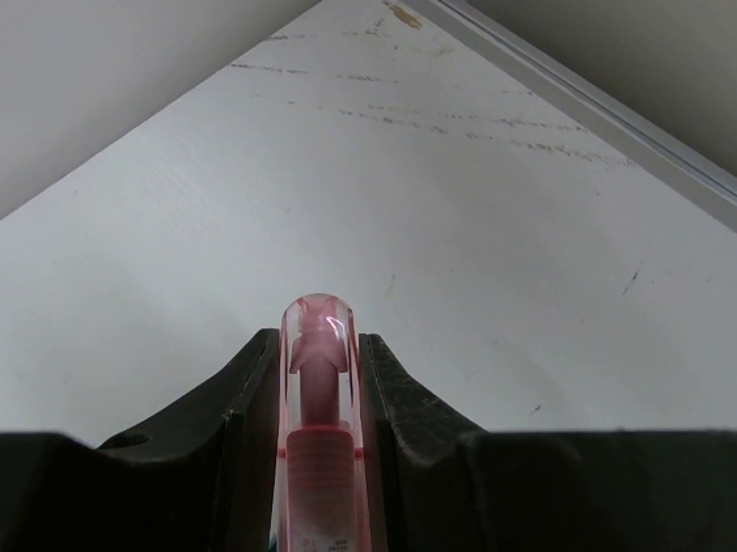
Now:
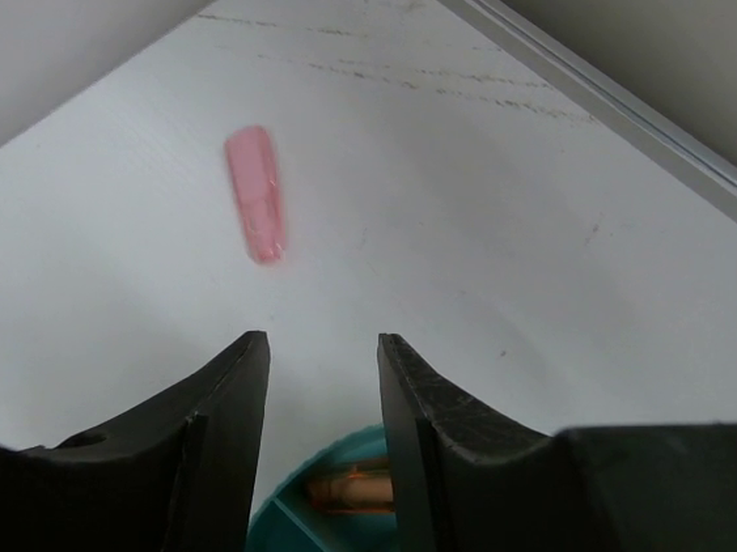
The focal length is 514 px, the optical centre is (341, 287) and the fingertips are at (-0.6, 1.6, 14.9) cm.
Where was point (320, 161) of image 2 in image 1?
[348, 206]
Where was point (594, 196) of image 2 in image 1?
[633, 242]
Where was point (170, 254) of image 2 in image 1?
[197, 297]
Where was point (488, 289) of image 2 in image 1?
[522, 339]
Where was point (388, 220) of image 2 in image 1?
[417, 265]
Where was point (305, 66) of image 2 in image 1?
[335, 112]
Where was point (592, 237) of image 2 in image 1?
[631, 285]
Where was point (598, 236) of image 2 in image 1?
[638, 283]
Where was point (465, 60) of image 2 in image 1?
[496, 104]
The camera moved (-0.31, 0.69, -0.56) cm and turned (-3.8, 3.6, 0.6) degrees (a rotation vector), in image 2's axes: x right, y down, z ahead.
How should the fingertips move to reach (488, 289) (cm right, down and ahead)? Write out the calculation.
Match in image 1: (522, 339)
Lens distortion: small
With the camera's turn undone = (522, 339) rotated by (3.8, -3.6, -0.6) degrees = (486, 302)
Disparity in y = 302 - 289 = 13 px
Pixels from centre = 302 - 287 = 15 px
Depth = (focal length × move down - pixels from centre × move ahead) / disparity = (514 × 0.69 - 15 × (-0.56)) / 13 = (354.66 - (-8.4)) / 13 = 363.06 / 13 = 27.9 cm
Right of the camera = (x - centre x) × depth / focal length = (488 - 341) × 27.9 / 514 = 8.0 cm
Down from the camera = (y - centre y) × depth / focal length = (289 - 287) × 27.9 / 514 = 0.1 cm
Offset = (right, down, depth) - fingertips = (8.0, 0.1, 27.9) - (-0.6, 1.6, 14.9) = (8.6, -1.5, 13.0) cm
Between the fingers? no
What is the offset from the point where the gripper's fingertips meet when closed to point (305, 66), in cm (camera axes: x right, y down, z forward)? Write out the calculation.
Match in image 1: (335, 112)
Lens distortion: small
With the camera's turn undone = (335, 112) rotated by (3.8, -3.6, -0.6) degrees = (300, 73)
Disparity in y = 73 - 66 = 7 px, too small to triangulate
Depth by eye ≈ 33.9 cm
Right of the camera = (x - centre x) × depth / focal length = (305 - 341) × 33.9 / 514 = -2.4 cm
Down from the camera = (y - centre y) × depth / focal length = (66 - 287) × 33.9 / 514 = -14.6 cm
Offset = (right, down, depth) - fingertips = (-2.4, -14.6, 33.9) - (-0.6, 1.6, 14.9) = (-1.8, -16.2, 19.0) cm
Between the fingers? no
